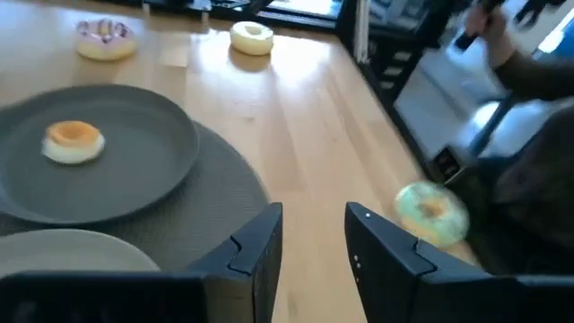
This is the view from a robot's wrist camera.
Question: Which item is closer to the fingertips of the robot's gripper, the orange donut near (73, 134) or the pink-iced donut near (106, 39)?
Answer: The orange donut

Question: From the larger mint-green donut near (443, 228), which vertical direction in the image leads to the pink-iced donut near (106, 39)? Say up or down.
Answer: Up

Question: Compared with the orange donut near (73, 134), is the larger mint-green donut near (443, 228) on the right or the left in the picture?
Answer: Right

